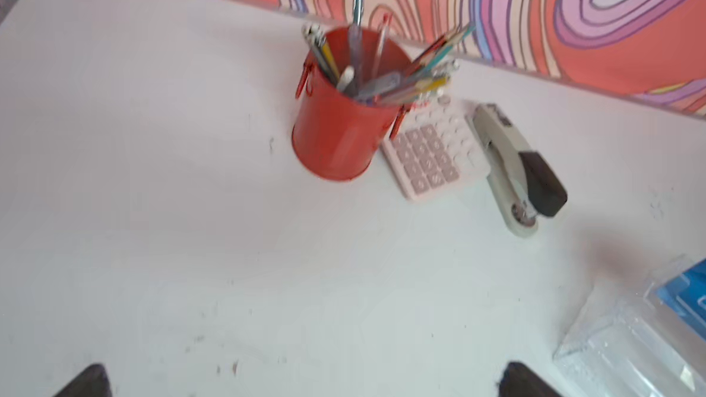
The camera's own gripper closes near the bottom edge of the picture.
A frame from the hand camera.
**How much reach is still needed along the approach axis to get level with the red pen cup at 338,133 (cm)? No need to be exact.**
About 27cm.

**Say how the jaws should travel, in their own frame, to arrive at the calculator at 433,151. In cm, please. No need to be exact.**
15cm to the right, 10cm down, 34cm forward.

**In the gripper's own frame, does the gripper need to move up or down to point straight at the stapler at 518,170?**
Down.

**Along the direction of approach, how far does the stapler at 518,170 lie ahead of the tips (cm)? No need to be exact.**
About 31cm.

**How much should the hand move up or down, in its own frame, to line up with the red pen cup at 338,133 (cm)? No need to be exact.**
5cm down.

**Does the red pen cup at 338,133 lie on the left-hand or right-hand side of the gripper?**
Right.

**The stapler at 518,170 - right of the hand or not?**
Yes.

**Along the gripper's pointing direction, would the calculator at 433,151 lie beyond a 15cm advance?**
Yes.

